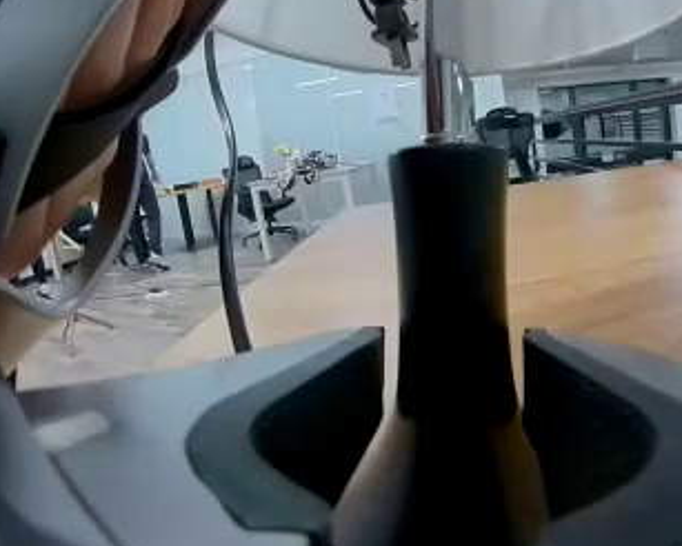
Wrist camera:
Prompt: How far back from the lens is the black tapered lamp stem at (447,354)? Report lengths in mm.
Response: 94

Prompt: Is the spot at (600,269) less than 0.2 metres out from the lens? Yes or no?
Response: No

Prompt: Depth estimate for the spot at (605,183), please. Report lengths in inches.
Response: 20.4

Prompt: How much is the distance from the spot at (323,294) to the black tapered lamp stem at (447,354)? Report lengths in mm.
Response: 277

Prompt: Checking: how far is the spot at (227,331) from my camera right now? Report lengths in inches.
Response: 12.8

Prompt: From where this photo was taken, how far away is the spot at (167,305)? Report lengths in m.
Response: 2.582

